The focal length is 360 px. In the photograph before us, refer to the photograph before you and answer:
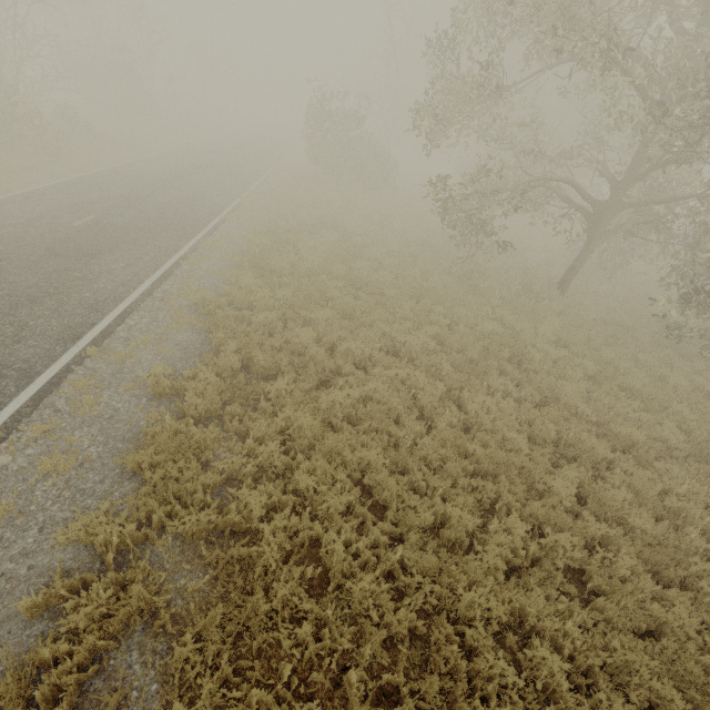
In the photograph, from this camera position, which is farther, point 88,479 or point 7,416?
point 7,416

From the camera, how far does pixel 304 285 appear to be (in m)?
10.8

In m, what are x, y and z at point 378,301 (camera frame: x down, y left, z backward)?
(-1.72, -0.76, -11.32)

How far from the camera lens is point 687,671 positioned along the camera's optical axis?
429cm

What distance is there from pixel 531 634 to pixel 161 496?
5451 mm

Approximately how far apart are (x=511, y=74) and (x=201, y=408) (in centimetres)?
3433

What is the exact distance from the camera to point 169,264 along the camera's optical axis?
1100 cm

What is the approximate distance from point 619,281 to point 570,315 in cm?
737

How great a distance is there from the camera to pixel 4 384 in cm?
619

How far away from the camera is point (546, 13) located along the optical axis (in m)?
9.22

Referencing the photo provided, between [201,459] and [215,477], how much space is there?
1.34 ft

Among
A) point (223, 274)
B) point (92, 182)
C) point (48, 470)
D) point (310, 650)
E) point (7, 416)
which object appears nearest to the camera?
point (310, 650)

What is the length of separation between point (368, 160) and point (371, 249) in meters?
13.3

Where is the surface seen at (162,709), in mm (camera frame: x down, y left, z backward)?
(3456, 1876, -3461)

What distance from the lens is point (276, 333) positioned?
30.0 ft

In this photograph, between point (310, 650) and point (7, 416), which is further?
point (7, 416)

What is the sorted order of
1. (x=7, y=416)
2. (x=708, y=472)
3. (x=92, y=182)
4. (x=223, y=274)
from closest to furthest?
(x=7, y=416), (x=708, y=472), (x=223, y=274), (x=92, y=182)

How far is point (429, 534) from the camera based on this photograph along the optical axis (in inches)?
205

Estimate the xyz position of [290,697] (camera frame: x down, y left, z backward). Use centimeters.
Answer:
(367, 70, -381)

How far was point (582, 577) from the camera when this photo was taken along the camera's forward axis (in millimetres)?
5539

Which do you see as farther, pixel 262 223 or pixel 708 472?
pixel 262 223

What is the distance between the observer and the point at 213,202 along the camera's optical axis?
16859 millimetres
